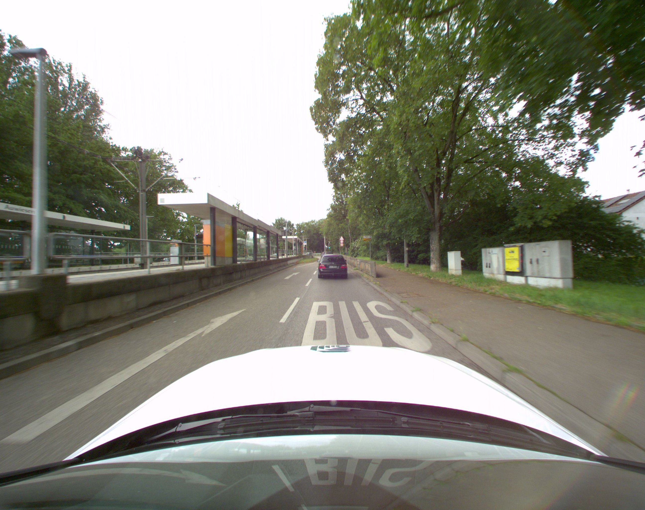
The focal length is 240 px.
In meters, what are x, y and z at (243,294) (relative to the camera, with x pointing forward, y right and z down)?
(9.10, -3.14, 1.51)

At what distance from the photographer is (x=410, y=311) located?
599cm

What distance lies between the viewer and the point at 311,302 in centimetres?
752

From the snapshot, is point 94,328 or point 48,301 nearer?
point 48,301

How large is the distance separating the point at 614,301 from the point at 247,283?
12145 millimetres

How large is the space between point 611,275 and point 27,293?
18276mm

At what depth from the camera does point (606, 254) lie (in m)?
11.8

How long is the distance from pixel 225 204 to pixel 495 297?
10.7 m

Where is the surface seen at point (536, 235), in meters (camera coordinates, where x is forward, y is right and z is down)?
(12.71, 11.04, -0.94)

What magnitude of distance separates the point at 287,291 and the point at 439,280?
6.63 meters

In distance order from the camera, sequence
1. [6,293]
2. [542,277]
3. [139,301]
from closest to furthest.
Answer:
[6,293]
[139,301]
[542,277]

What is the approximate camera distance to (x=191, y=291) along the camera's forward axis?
8.13 meters

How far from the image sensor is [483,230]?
689 inches

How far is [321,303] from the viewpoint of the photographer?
7.39m

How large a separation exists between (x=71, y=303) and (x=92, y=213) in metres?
29.0

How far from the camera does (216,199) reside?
999 cm

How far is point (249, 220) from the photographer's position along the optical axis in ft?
47.2

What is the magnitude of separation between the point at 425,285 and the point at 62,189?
107ft

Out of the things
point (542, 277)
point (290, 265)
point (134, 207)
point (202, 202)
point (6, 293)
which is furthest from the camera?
point (134, 207)

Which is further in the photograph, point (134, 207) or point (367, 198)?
point (134, 207)

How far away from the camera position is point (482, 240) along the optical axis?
13519 mm

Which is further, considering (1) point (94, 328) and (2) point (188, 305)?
(2) point (188, 305)

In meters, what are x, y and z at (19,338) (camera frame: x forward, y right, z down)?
(3.58, -4.57, 1.23)
